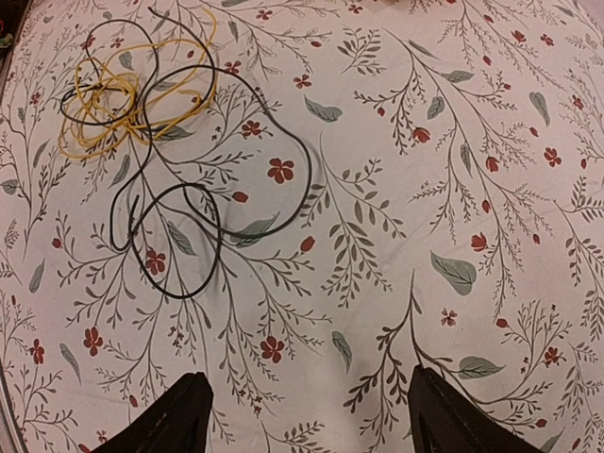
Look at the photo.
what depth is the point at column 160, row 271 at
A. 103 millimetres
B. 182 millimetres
B
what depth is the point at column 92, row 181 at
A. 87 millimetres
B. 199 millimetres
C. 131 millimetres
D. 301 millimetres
B
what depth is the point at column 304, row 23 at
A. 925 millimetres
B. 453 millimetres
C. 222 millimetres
C
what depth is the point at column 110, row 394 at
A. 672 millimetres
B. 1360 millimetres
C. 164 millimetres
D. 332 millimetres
C
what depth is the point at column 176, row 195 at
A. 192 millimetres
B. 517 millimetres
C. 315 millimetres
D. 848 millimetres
A
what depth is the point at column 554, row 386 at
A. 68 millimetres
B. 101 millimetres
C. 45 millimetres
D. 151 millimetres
D
